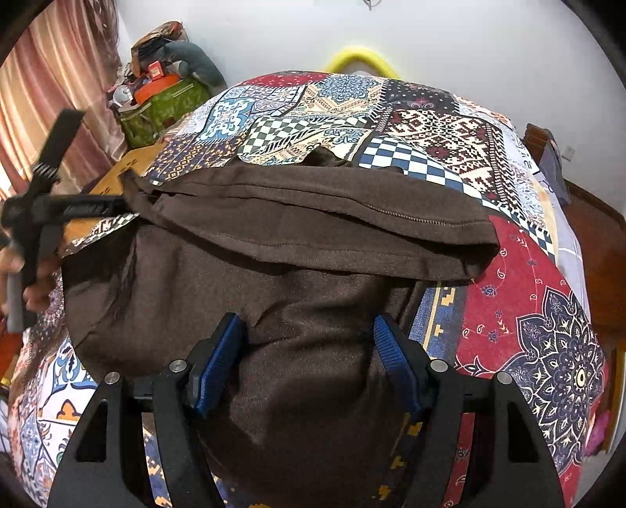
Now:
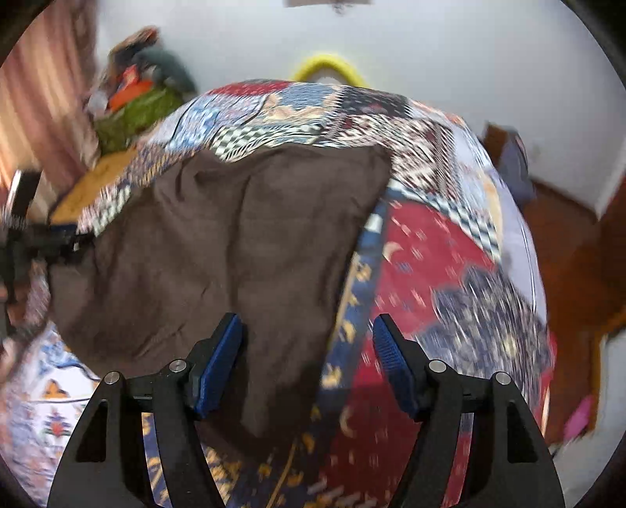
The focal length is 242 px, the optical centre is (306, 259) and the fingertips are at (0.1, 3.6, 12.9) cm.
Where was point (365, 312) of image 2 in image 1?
[450, 342]
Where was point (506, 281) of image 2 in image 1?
[578, 306]
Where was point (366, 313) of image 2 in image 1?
[451, 344]
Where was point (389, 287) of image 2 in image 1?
[475, 314]
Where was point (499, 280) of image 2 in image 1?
[574, 305]
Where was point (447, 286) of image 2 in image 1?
[531, 314]
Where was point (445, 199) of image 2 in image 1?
[506, 205]
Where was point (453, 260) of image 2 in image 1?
[535, 282]
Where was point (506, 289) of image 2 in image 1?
[579, 314]
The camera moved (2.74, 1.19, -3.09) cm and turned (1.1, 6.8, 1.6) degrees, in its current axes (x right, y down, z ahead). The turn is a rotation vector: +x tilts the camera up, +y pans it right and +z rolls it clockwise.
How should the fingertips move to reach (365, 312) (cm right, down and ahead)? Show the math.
Same point in image 1: (450, 342)
Lens distortion: too large to triangulate
Depth: about 14.0 cm
Right of the camera: about 3.6 cm
Down from the camera: about 3.1 cm
Offset = (right, down, depth) - fingertips = (3.6, 3.1, 14.0) - (0.1, 3.6, 12.9) = (3.5, -0.5, 1.1) cm
Would the fingertips close on that exact spot? maybe
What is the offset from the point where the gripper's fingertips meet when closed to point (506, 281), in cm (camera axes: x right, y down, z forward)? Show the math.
Same point in image 1: (578, 306)
Lens distortion: too large to triangulate
Depth: about 12.3 cm
Right of the camera: about 13.7 cm
Down from the camera: about 1.5 cm
Offset = (right, down, depth) - fingertips = (13.7, 1.5, 12.3) - (0.1, 3.6, 12.9) = (13.6, -2.1, -0.6) cm
Would the fingertips close on that exact spot? no
